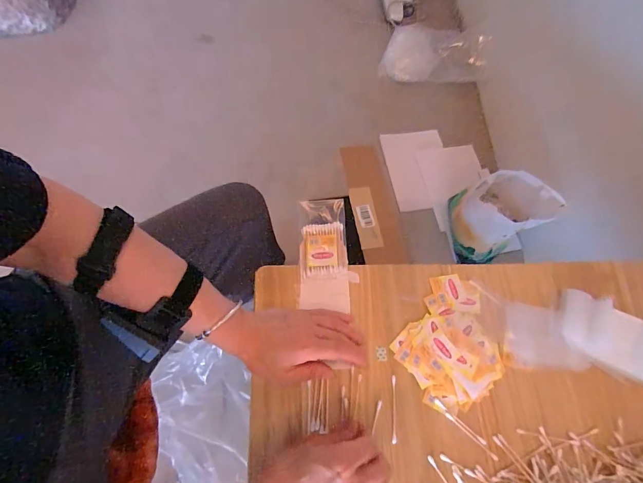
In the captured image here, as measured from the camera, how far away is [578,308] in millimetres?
468

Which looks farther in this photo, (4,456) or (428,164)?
(428,164)

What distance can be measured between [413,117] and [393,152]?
0.449m

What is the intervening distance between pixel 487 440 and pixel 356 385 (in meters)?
0.170

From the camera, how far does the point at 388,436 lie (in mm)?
399

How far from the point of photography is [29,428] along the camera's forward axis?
0.294 metres

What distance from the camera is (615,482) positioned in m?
0.392

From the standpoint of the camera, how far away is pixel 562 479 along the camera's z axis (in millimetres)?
391

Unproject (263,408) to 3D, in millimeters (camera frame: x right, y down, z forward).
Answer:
(-67, 191, 385)

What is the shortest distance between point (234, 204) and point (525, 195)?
1168 millimetres

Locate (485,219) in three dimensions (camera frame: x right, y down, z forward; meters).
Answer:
(0.499, -0.068, 1.023)

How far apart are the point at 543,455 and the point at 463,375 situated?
0.127m

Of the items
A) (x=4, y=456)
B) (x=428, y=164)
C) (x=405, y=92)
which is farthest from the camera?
(x=405, y=92)

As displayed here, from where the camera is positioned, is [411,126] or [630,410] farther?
[411,126]

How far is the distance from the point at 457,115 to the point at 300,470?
1920mm

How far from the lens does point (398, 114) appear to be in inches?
80.51

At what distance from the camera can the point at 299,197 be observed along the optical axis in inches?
52.83

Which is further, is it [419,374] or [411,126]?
[411,126]

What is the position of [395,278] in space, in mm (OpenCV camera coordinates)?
(105, 52, 478)

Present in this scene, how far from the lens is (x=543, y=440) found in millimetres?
410

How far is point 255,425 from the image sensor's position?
376mm

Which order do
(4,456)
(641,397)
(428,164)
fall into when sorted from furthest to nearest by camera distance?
(428,164), (641,397), (4,456)

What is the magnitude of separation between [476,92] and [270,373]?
6.200ft
